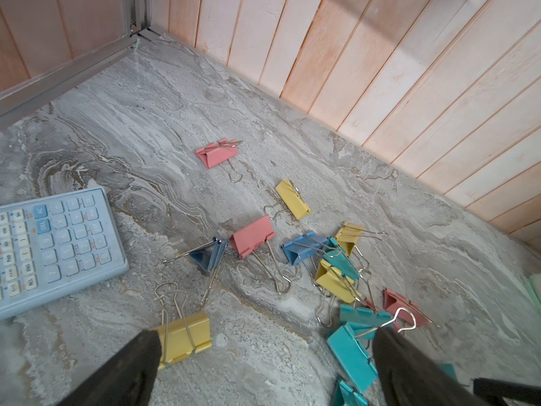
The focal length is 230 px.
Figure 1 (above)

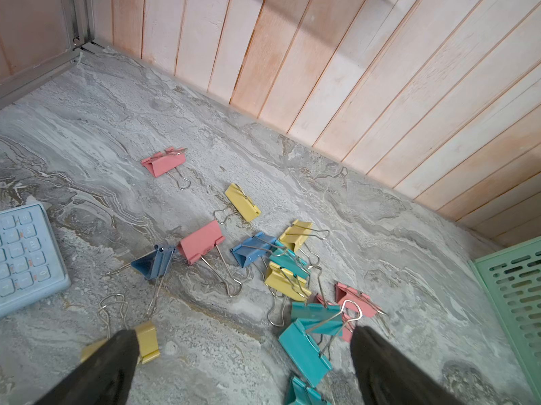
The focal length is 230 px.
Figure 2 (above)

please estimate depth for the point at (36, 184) 19.9 centimeters
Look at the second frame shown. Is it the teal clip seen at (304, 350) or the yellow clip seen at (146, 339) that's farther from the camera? the teal clip
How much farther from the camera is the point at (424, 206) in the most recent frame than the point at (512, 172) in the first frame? 14.6 centimeters
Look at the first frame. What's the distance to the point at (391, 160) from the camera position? 49.5 centimeters
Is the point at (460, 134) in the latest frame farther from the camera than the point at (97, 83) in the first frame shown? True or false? true
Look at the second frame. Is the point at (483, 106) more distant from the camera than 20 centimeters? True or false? true
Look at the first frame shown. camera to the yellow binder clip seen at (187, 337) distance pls 17.2 centimeters
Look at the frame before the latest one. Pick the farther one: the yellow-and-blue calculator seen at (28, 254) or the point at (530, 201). the point at (530, 201)
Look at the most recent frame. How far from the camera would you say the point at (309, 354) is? 21.8 centimeters
